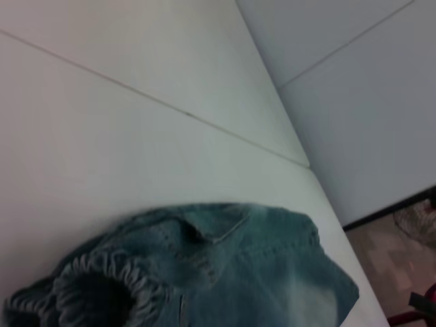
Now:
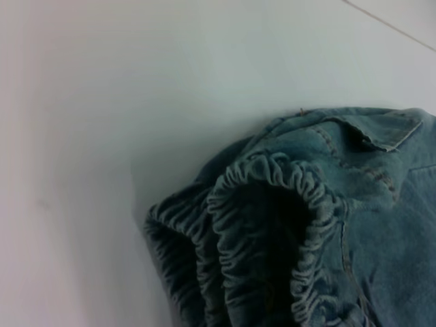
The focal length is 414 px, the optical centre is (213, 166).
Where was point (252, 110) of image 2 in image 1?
[110, 210]
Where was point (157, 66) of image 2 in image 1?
[24, 178]
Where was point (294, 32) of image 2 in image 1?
[150, 143]
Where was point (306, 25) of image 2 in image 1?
[160, 137]
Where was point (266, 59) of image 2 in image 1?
[124, 167]
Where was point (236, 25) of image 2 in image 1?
[98, 140]
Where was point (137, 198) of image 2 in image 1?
out of view
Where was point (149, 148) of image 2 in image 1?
[12, 249]
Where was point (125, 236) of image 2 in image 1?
out of view
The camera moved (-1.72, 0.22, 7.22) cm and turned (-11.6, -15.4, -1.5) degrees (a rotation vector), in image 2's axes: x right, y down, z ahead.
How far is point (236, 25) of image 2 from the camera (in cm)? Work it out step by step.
In image 1: (98, 140)
Lens distortion: small
With the camera's turn undone = (98, 140) rotated by (11.6, 15.4, 1.5) degrees = (212, 54)
Parallax in y = 54 - 25 = 29 px
Pixels from centre = 54 - 166 = -112 px
Depth = (focal length · move down - pixels from centre · move ahead) / parallax = (414 · 0.22 - (-112) · 7.22) / 29 = (91.08 - (-808.64)) / 29 = 899.72 / 29 = 31.0 cm
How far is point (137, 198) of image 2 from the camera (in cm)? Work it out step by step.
In image 1: out of view, so can't triangulate
Depth by eye ≈ 20.9 cm
